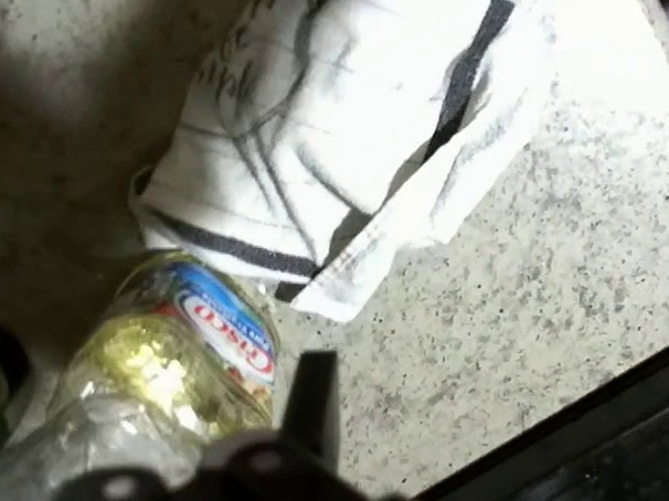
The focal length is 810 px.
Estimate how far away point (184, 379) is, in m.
0.36
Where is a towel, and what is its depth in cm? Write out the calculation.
Location: (369, 92)
Edge pixels: (225, 37), (459, 223)
Apparent span = √((459 - 225)² + (223 - 37)²) = 299 px
Actual span ≈ 16.7 cm
Distance = focal length · actual span / apparent span = 810 · 16.7 / 299 = 45.2 cm
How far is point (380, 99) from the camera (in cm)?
42.2
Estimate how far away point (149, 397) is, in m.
0.34
